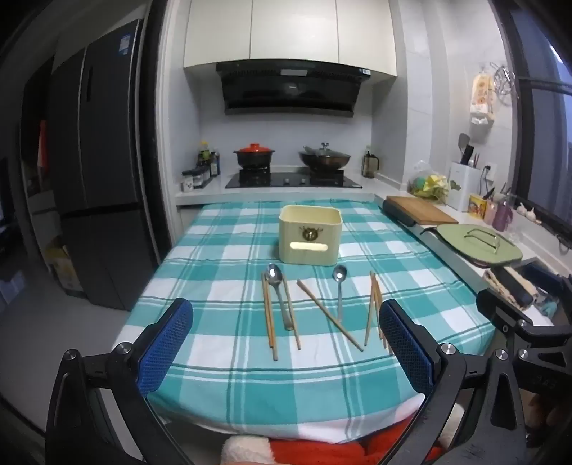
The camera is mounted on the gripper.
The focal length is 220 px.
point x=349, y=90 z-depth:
119 cm.
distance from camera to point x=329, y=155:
119 cm.
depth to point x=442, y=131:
93 cm.
